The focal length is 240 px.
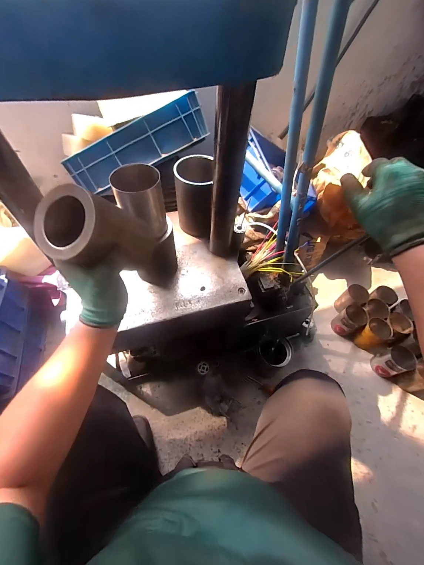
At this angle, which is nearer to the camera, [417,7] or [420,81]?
[417,7]

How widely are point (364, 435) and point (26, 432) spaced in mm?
1012

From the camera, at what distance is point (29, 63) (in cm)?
25.7

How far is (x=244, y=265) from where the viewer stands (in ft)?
2.577

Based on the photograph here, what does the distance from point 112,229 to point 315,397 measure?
0.443 m

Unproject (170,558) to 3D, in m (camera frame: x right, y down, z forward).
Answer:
(-0.042, 0.278, 0.245)

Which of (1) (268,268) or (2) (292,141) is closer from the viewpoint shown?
(2) (292,141)

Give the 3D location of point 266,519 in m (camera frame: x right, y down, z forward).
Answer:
(0.068, 0.292, 0.298)

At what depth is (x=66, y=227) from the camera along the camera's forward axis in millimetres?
278

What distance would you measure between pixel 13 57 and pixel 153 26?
0.154 m

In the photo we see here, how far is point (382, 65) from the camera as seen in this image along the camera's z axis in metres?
1.019

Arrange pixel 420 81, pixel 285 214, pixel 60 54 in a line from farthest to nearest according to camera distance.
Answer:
pixel 420 81
pixel 285 214
pixel 60 54

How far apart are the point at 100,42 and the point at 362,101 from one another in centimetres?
132.9

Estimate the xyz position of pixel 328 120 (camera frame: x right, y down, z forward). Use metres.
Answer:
(0.546, -0.759, 1.138)

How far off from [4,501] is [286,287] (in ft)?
2.323

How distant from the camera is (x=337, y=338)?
3.489 ft

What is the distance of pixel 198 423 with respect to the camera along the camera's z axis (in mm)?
853

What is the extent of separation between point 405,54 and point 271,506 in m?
1.595

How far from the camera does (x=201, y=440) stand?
0.825m

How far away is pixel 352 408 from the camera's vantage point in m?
0.901

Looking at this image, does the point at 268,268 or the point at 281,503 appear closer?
the point at 281,503

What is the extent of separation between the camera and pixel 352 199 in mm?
361

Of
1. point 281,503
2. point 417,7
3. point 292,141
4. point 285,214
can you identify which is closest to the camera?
point 281,503
